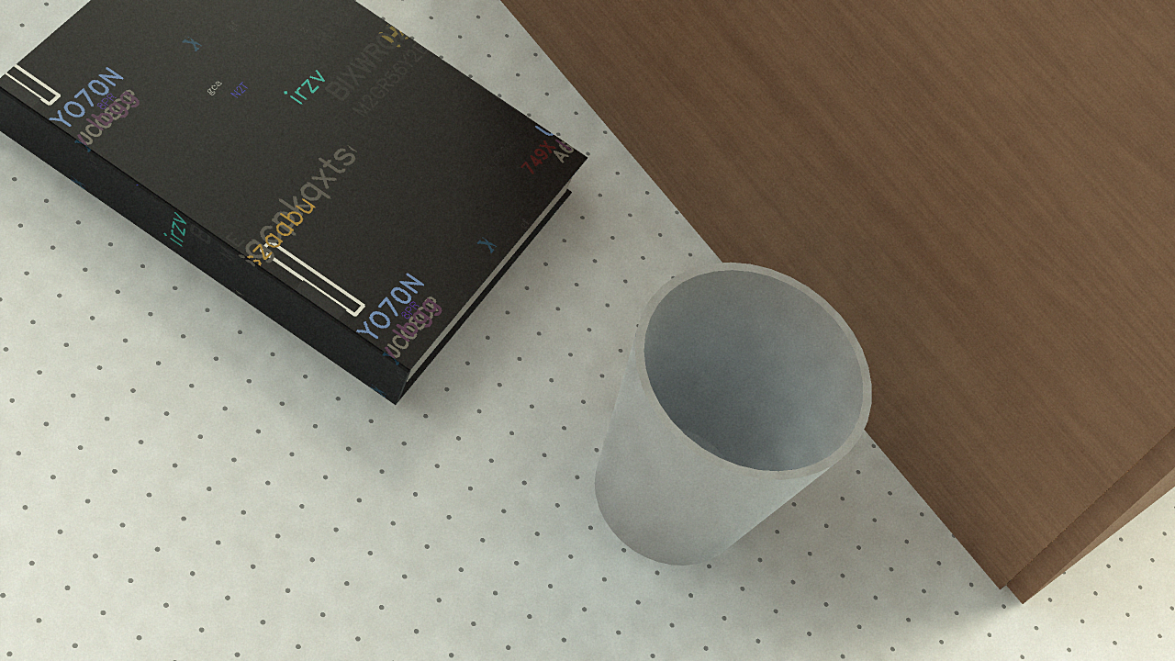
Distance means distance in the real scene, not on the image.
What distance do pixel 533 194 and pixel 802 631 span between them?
184mm

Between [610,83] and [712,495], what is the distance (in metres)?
0.206

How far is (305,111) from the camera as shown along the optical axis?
0.714 meters

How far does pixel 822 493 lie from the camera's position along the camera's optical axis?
28.24 inches

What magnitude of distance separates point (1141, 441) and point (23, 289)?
372 millimetres

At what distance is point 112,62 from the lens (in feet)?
2.304

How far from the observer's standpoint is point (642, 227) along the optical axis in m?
0.758

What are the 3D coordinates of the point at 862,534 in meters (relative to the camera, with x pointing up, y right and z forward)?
(-0.073, 0.099, 0.713)

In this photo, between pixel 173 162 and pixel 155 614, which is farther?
pixel 173 162

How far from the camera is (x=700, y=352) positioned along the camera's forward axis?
677 mm

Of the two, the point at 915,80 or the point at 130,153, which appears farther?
the point at 130,153

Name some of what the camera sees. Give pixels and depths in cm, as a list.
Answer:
- cup (733, 398): 69.2 cm

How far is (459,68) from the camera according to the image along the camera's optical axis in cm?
77.4

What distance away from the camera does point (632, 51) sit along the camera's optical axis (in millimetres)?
745

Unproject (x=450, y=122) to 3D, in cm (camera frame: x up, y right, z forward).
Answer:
(7.6, -5.0, 72.9)

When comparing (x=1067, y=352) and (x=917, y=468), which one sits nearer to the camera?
(x=1067, y=352)

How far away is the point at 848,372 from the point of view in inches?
25.37

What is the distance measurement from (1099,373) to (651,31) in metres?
0.212
